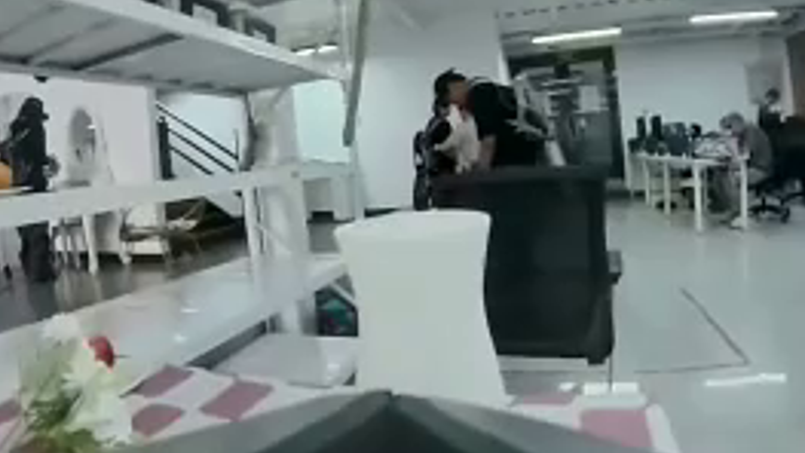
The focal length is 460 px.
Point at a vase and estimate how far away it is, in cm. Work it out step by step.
Position in the image: (426, 304)
Opposite edges: (361, 318), (485, 305)
Size in the image = sqrt((485 - 361)^2 + (318 - 305)^2) = 125 px
True size ≈ 6.0 cm
Depth = focal length * true size / size in the image = 460 * 6.0 / 125 = 22.1 cm
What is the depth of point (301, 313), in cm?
239.5
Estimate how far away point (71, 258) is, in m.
3.991
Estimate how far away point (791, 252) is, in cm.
302.6
